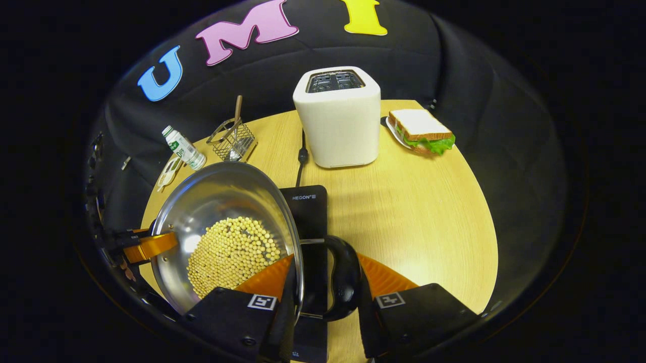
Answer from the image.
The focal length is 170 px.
<question>How far apart, point to point, are the surface at (327, 284) and the surface at (313, 117) in m? Answer in a sentence.</question>
<answer>The estimated distance from the surface at (313, 117) to the surface at (327, 284) is 0.238 metres.</answer>
<question>Distance of the surface at (416, 245) from the lens in m? Answer in a sentence.</question>
<answer>The estimated depth of the surface at (416, 245) from the camera is 0.195 metres.</answer>
<question>quick q: the surface at (327, 284) farther from cam than the white box-shaped toaster seen at (338, 118)? Write 1 for yes and 0 for no.</question>
<answer>0</answer>
<question>Now find how far the plate seen at (397, 134) is from the flat black induction cooktop seen at (308, 201). Give it in m. Answer in a sentence.</question>
<answer>The estimated distance from the plate seen at (397, 134) to the flat black induction cooktop seen at (308, 201) is 0.243 metres.</answer>
<question>how far the surface at (234, 217) from the white box-shaped toaster seen at (338, 118)
Give it in m. Answer in a sentence.</question>
<answer>The estimated distance from the white box-shaped toaster seen at (338, 118) to the surface at (234, 217) is 0.225 metres.</answer>
<question>So how far away from us is the flat black induction cooktop seen at (308, 201) in this picture in m? Answer in a sentence.</question>
<answer>The scene depth at the flat black induction cooktop seen at (308, 201) is 0.222 metres.</answer>
<question>how much further back is the plate seen at (397, 134) compared to the surface at (313, 117)
Give it in m. Answer in a sentence.</question>
<answer>Taking the surface at (313, 117) as the reference, the plate seen at (397, 134) is farther away by 0.102 metres.</answer>
